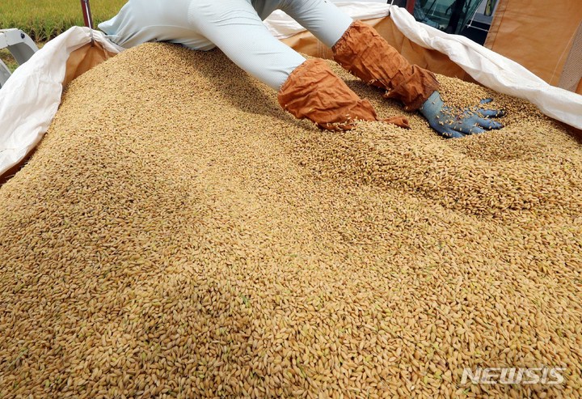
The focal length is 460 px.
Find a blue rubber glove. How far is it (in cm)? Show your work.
Position in the image: (458, 117)
Opposite edges: (419, 111), (502, 125)
Apparent size = √((502 − 419)² + (125 − 111)²) = 84 px
Physical size ≈ 17.0 cm
Depth = focal length × physical size ÷ apparent size = 460 × 17.0 ÷ 84 = 93.1 cm
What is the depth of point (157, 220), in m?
0.62
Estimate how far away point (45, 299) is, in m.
0.56
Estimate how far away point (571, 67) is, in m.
1.15
